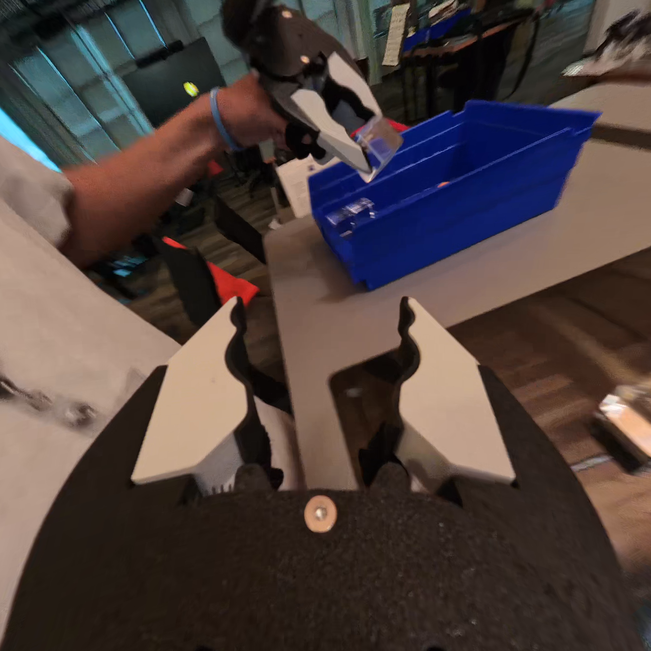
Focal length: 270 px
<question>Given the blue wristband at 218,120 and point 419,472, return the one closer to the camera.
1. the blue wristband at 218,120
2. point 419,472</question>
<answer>2.</answer>
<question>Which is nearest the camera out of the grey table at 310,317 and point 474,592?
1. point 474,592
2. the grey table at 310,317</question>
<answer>1.</answer>
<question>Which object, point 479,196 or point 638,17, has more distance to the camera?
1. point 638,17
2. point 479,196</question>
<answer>1.</answer>
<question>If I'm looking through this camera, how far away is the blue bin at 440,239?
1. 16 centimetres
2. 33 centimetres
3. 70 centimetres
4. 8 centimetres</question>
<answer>2.</answer>
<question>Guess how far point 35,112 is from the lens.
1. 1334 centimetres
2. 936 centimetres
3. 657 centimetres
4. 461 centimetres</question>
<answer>4.</answer>
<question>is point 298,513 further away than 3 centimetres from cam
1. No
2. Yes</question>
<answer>2.</answer>
